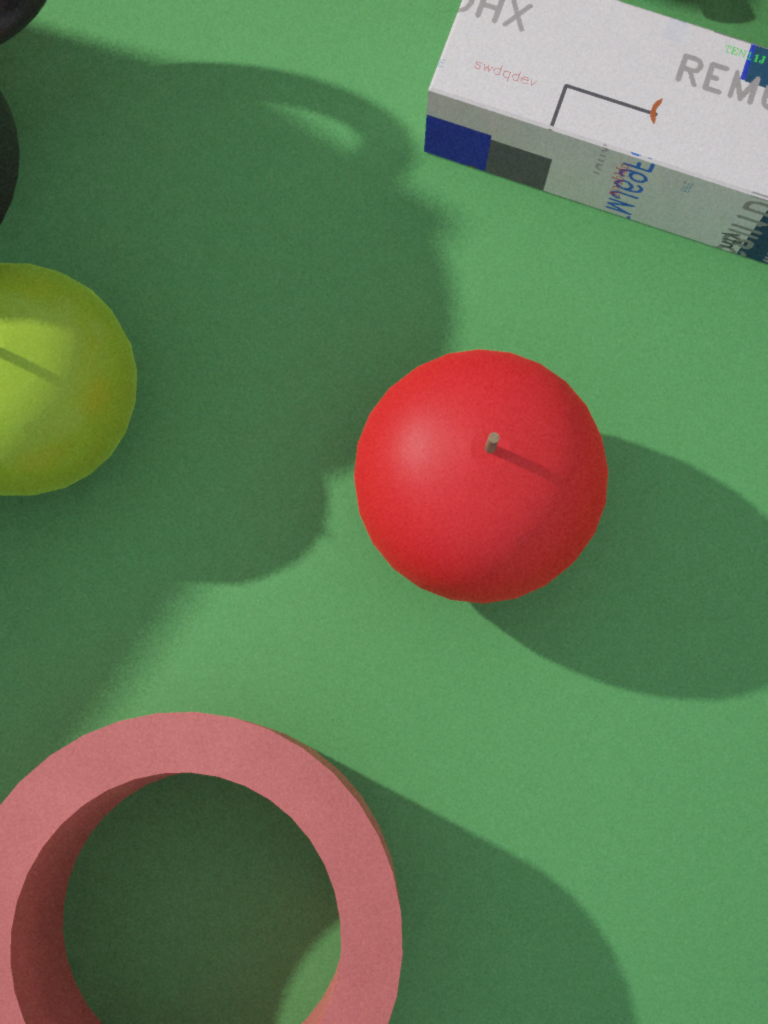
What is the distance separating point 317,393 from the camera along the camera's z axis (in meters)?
0.359

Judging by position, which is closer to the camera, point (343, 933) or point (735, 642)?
point (343, 933)

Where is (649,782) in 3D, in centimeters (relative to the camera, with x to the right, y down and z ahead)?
(7.3, 7.4, 33.8)

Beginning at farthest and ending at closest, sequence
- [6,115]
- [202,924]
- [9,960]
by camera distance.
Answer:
[6,115] > [202,924] > [9,960]

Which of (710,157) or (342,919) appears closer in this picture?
(342,919)

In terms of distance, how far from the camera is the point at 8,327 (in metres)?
0.304

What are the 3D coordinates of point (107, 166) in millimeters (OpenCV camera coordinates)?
(-83, -104, 373)

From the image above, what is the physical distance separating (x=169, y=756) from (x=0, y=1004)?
0.066 meters

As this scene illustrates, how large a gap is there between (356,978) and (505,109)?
22.6cm

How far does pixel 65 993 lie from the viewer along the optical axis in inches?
12.45

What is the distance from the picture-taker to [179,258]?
0.367 meters

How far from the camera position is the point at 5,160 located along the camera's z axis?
36.0 centimetres

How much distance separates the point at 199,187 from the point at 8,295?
0.086 meters

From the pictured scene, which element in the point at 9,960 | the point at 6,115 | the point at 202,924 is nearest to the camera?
the point at 9,960

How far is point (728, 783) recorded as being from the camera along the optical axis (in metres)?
0.338

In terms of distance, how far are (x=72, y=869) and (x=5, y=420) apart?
123mm

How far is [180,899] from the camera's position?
33.2 centimetres

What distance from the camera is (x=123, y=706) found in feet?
1.122

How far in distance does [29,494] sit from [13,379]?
3.7 cm

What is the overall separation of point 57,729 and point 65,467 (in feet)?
0.246

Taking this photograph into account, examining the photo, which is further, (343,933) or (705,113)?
(705,113)

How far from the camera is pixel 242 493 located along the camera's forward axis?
0.354 meters

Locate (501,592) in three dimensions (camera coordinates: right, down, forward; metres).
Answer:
(0.029, 0.020, 0.310)
